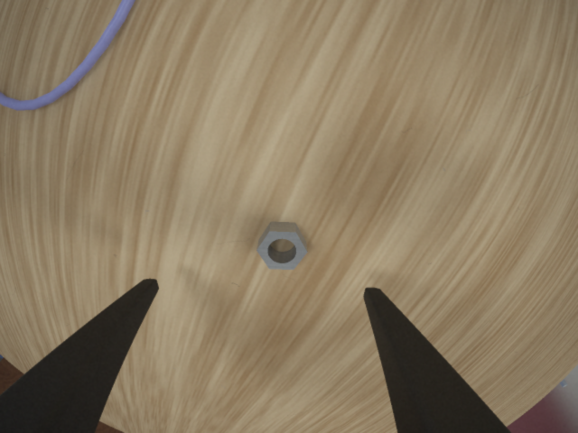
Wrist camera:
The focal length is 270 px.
In the depth comparison of pixel (x=136, y=69) and pixel (x=230, y=249), the closer one is pixel (x=136, y=69).
The camera's distance to the nut located at (x=278, y=256) comes out to 4.0 in.
Of pixel (x=111, y=41) and pixel (x=17, y=341), the shallower in depth is pixel (x=111, y=41).
The depth of pixel (x=335, y=122) is 3.4 in.
The camera sees pixel (x=500, y=269) at a depth of 4.5 in.
Pixel (x=476, y=104) sits 3.2 in from the camera.
